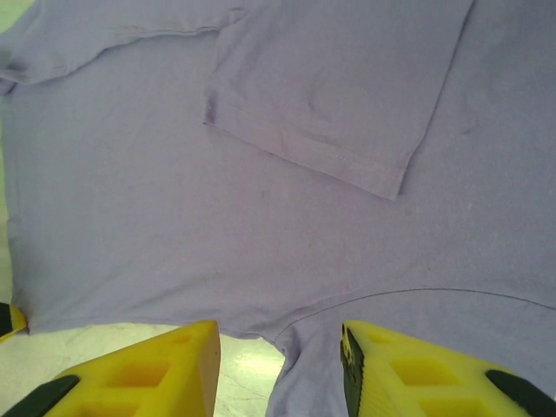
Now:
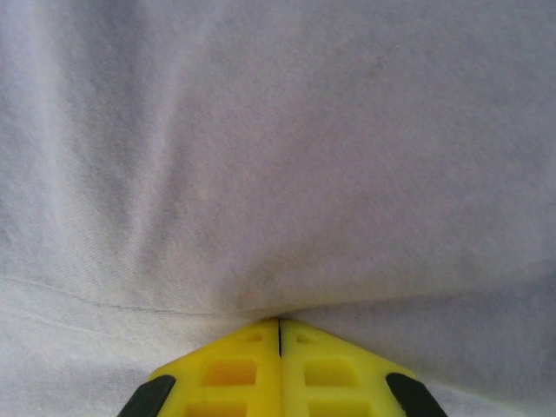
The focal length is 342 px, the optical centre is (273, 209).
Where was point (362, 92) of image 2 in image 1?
[447, 114]
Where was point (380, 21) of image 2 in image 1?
[456, 95]
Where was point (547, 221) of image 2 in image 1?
[499, 161]
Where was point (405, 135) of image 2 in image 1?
[457, 128]
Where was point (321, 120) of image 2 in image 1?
[431, 120]
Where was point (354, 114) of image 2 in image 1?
[442, 120]
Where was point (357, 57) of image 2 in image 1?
[447, 104]
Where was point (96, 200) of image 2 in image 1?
[338, 136]
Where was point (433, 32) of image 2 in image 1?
[471, 101]
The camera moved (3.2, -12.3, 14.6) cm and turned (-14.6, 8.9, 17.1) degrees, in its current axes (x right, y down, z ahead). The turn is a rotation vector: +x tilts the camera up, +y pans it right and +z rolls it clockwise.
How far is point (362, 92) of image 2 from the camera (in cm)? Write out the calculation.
Same point in image 1: (447, 114)
Lens distortion: small
Without the rotation = (447, 114) rotated by (14.6, -8.9, -17.1) degrees = (352, -24)
Shift in y = -24 - 92 = -116 px
Pixels from centre = -24 - 209 = -233 px
Depth = (focal length × move down - pixels from centre × move ahead) / shift = (342 × (-12.3) - (-233) × 14.6) / (-116) = (-4206.6 - (-3401.8)) / (-116) = -804.8 / (-116) = 6.9 cm
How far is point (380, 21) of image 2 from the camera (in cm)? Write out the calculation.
Same point in image 1: (456, 95)
Lens distortion: small
Without the rotation = (456, 95) rotated by (14.6, -8.9, -17.1) degrees = (357, -49)
Shift in y = -49 - 21 = -70 px
Pixels from centre = -49 - 209 = -258 px
Depth = (focal length × move down - pixels from centre × move ahead) / shift = (342 × (-12.3) - (-258) × 14.6) / (-70) = (-4206.6 - (-3766.8)) / (-70) = -439.8 / (-70) = 6.3 cm
